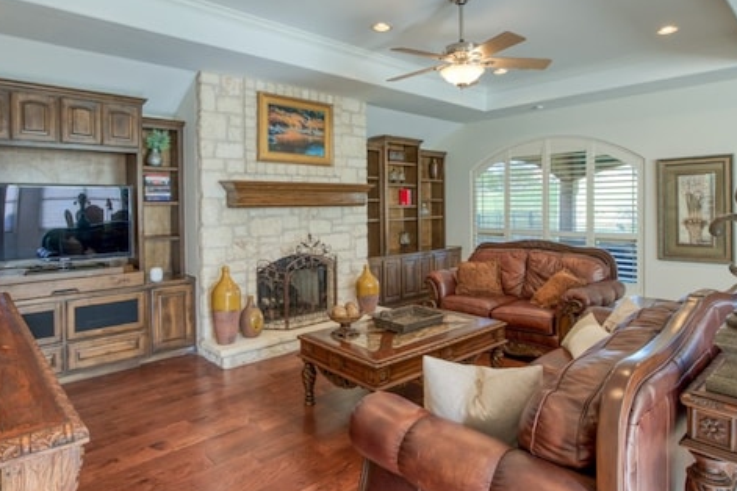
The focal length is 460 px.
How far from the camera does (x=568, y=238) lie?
6267 millimetres

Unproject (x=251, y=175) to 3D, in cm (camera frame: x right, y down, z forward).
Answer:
(-120, -72, 459)

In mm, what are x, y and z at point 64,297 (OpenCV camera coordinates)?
(-2489, 421, 3707)

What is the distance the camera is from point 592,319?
2996mm

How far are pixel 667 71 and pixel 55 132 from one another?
5916 millimetres

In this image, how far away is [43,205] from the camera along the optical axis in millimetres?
3749

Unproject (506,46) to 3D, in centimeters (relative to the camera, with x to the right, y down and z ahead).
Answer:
(91, -133, 299)

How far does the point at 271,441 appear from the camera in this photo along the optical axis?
2.87m

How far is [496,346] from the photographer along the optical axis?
3.66 metres

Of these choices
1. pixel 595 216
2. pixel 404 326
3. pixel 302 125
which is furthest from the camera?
pixel 595 216

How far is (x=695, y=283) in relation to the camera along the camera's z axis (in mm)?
5330

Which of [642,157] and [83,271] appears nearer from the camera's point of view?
[83,271]

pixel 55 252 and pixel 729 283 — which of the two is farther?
pixel 729 283

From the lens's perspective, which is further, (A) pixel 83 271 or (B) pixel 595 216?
(B) pixel 595 216

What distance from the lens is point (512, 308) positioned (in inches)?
170

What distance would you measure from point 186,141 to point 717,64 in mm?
5313

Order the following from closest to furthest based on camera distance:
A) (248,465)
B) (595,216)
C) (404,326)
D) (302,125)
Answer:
(248,465) < (404,326) < (302,125) < (595,216)

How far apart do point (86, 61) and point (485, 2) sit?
3353mm

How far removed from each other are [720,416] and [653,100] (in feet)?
17.2

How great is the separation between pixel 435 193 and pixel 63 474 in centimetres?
708

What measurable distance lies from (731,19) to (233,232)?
187 inches

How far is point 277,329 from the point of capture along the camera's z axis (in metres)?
4.74

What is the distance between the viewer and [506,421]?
1.60 m
